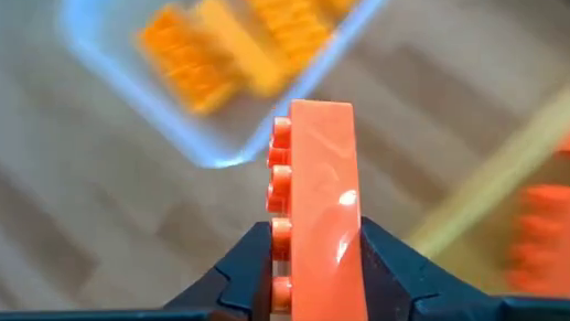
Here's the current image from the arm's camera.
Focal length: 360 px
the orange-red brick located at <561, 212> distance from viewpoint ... 18 cm.
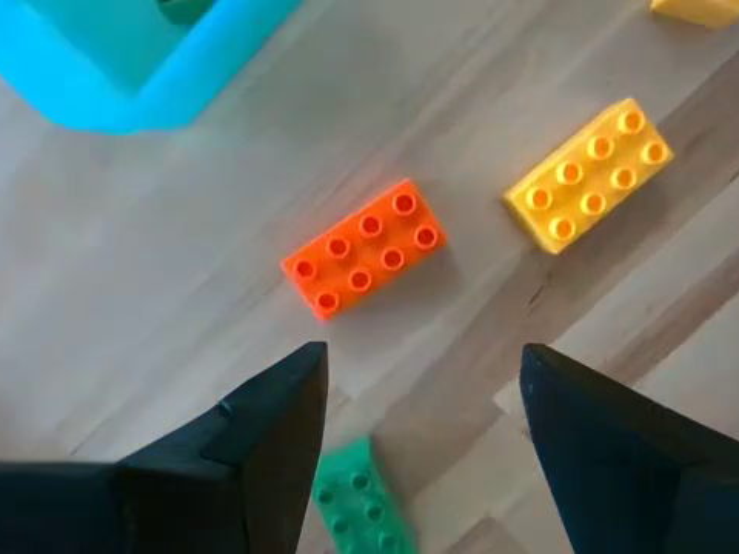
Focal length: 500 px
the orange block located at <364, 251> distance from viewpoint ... 21 cm.
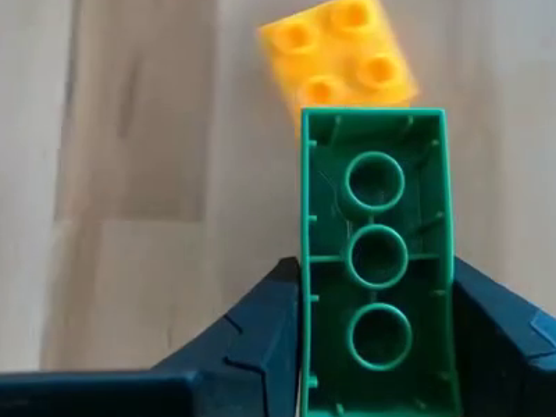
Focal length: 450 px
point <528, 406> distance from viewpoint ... 6 cm.
